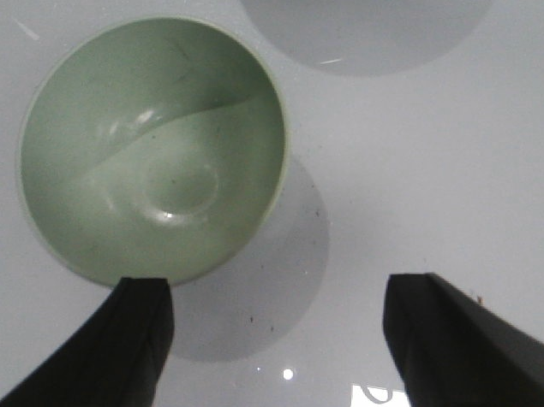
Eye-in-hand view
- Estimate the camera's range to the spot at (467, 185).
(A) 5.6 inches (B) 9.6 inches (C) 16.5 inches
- (B)
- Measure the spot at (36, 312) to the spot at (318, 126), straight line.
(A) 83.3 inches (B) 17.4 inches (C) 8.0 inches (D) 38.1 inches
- (C)
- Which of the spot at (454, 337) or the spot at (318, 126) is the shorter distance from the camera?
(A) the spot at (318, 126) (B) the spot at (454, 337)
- (B)
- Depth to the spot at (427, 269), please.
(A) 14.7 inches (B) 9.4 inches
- (B)
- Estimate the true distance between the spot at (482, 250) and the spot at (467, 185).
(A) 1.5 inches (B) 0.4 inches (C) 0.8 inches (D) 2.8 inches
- (A)
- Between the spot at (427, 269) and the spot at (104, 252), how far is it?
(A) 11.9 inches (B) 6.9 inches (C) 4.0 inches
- (B)
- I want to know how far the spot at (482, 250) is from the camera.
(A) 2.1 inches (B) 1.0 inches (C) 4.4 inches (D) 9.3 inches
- (D)
